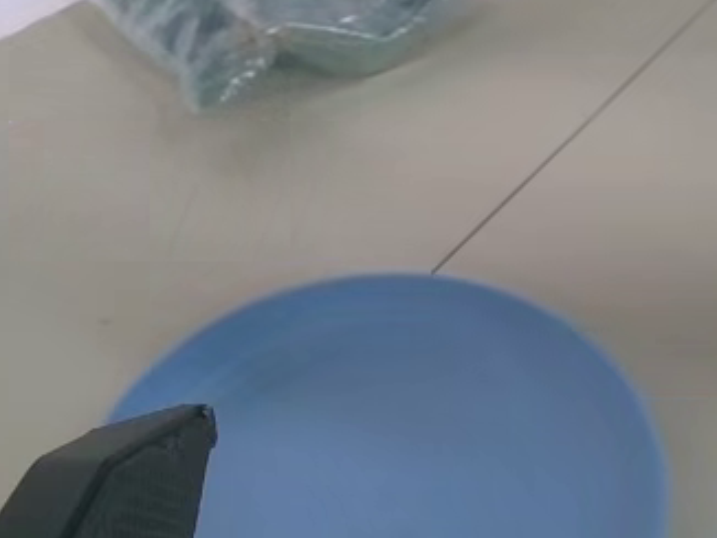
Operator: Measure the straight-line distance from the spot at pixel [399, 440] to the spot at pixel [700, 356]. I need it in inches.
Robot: roughly 4.8 inches
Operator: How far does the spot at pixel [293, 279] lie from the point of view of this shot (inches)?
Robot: roughly 15.7 inches
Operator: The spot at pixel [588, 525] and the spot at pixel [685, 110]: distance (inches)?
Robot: roughly 11.4 inches
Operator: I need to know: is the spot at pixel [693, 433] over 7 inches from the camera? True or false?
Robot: true
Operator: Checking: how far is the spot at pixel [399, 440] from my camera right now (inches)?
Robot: roughly 12.2 inches
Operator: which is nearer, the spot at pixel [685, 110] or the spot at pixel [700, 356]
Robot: the spot at pixel [700, 356]
